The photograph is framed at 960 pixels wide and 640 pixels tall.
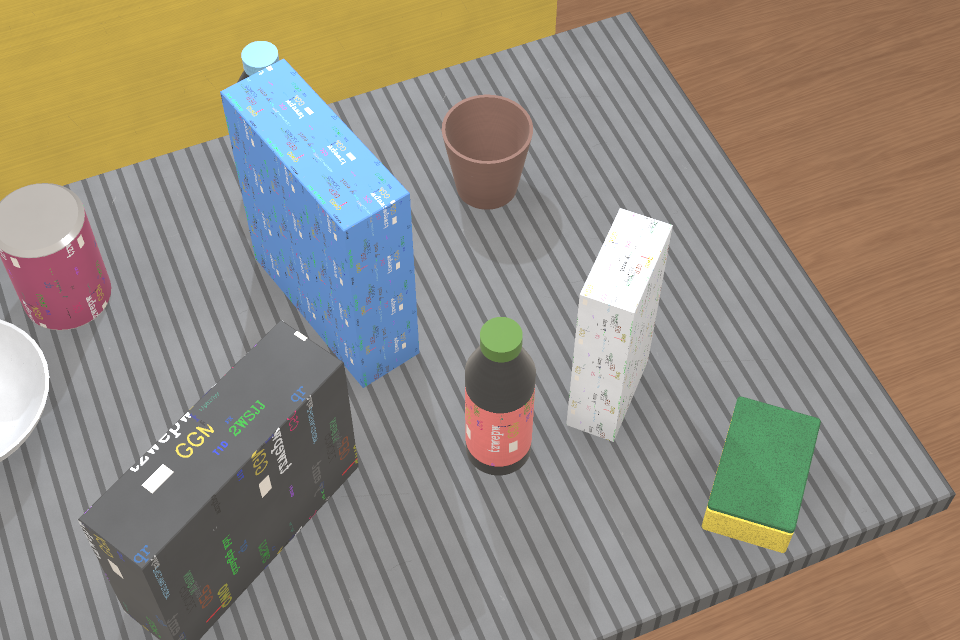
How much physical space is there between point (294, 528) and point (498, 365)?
21.1 cm

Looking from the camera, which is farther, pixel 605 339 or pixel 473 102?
pixel 473 102

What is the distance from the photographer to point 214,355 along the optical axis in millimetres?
1199

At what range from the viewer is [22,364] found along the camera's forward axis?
46.00 inches

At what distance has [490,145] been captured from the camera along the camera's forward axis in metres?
1.296

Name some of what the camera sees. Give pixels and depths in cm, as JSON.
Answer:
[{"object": "cup", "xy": [487, 140], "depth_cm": 129.2}]

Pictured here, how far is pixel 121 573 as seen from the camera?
978mm

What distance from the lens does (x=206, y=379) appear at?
118.6 centimetres

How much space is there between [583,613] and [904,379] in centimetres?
107.1

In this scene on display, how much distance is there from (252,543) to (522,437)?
0.216m

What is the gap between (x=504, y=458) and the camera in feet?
3.659

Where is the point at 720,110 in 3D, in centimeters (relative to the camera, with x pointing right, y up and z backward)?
(37.7, 32.9, -228.3)

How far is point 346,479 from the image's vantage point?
3.720 ft

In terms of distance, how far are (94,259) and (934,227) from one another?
1390 mm

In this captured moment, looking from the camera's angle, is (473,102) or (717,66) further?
(717,66)

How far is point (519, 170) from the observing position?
125.2 centimetres

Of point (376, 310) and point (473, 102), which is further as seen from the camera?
point (473, 102)

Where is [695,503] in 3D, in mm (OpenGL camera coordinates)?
(167, -142, -1124)
